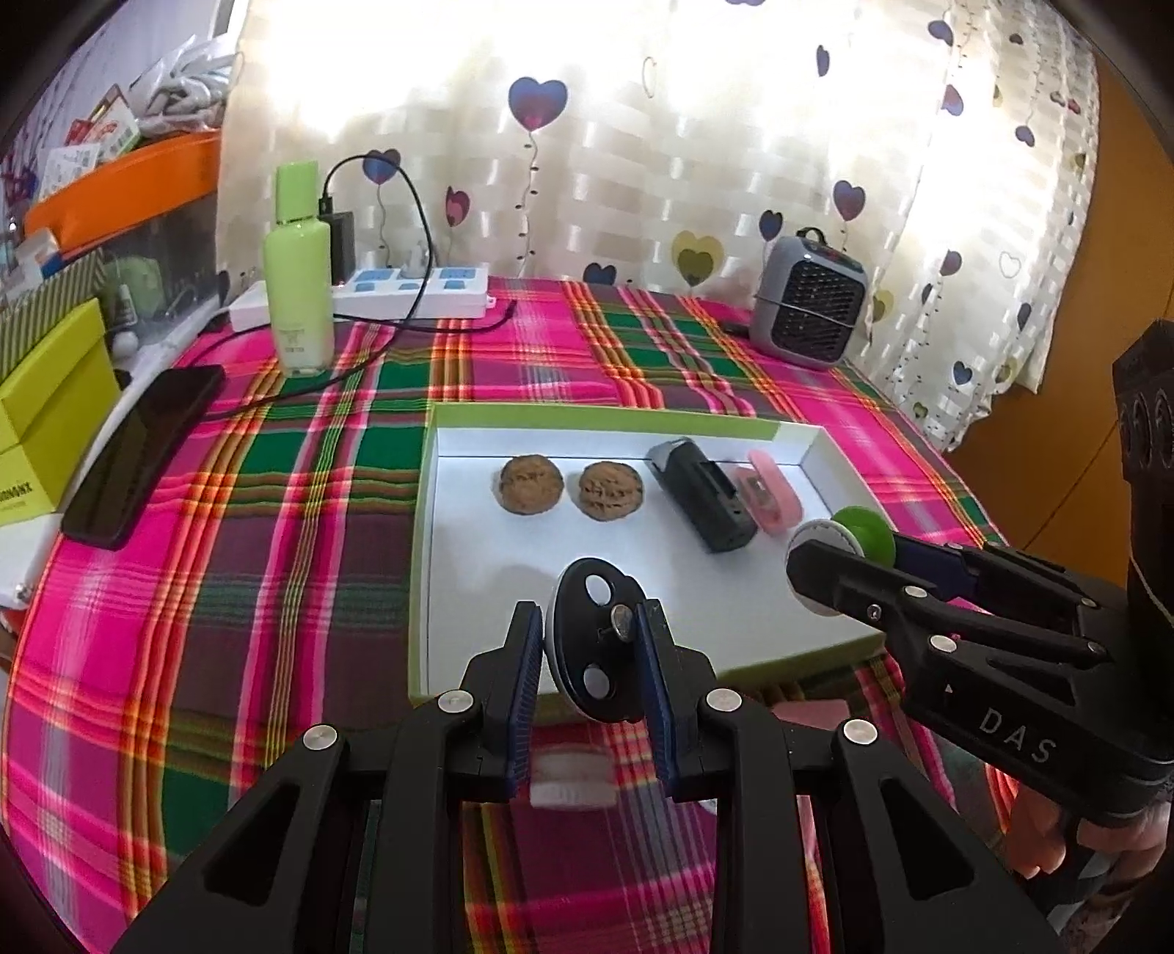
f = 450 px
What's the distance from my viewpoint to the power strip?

approximately 13.7 in

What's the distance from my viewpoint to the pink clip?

approximately 9.0 in

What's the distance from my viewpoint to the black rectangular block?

approximately 8.6 in

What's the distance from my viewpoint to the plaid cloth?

approximately 6.0 in

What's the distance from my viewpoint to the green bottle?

approximately 8.8 in

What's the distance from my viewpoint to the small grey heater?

approximately 14.8 in

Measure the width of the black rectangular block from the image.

approximately 1.2 in

